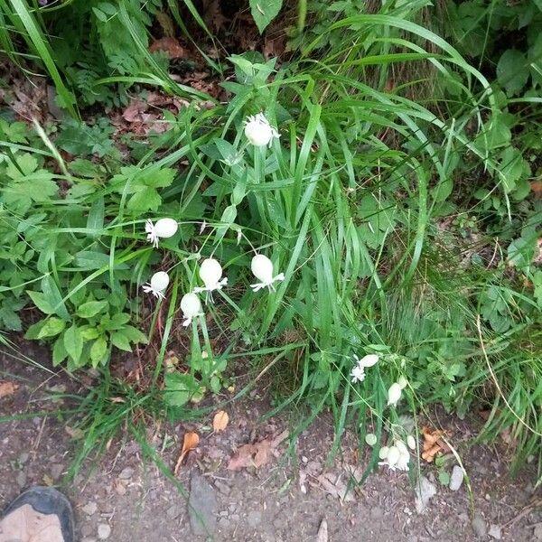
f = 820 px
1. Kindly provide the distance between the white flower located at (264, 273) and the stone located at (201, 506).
about 27.9 cm
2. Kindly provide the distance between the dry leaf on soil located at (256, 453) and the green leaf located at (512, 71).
about 41.7 cm
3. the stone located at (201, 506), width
about 2.7 cm
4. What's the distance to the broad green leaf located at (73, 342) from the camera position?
about 67.6 cm
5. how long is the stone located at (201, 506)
about 5.9 cm
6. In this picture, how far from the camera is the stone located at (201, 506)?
about 75.1 cm
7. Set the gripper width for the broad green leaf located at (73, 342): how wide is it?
about 1.5 cm
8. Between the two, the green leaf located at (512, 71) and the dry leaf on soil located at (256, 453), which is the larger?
the dry leaf on soil
